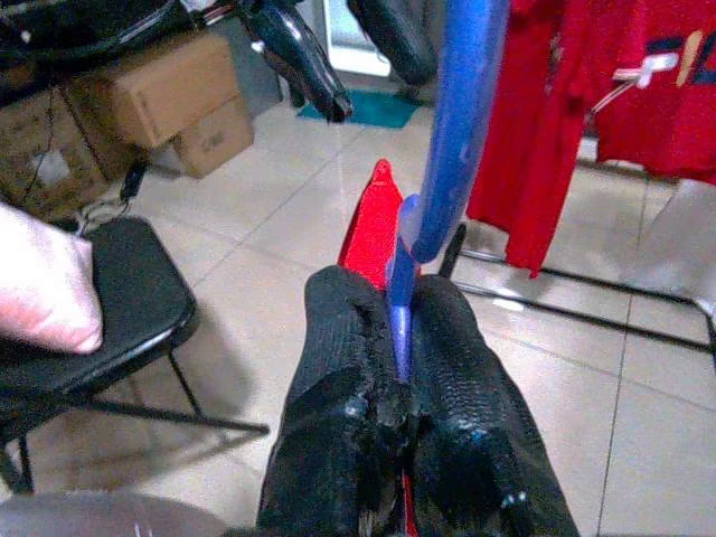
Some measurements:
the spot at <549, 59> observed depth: 32 inches
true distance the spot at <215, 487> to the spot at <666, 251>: 44 inches
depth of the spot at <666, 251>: 40 inches
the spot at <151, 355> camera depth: 29 inches
